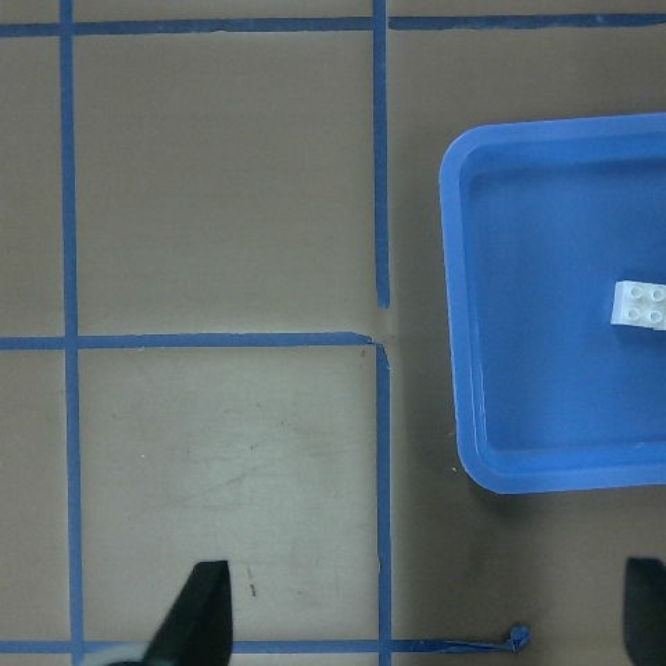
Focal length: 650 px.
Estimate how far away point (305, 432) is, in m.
0.492
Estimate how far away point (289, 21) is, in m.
0.464
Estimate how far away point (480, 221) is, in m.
0.475
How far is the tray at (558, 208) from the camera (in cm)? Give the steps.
True span: about 25.9 cm
Opposite edges: (628, 117), (652, 483)
Span in the image = sqrt((652 - 628)^2 + (483 - 117)^2) = 367 px
Distance = focal length * true span / span in the image = 650 * 25.9 / 367 = 45.9 cm
